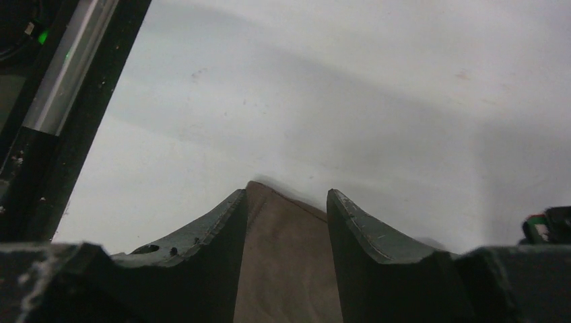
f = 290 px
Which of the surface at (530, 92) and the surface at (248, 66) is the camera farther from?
the surface at (530, 92)
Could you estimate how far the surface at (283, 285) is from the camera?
about 19.0 cm
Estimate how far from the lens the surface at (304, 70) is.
about 21.1 cm
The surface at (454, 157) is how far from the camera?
about 22.0 cm
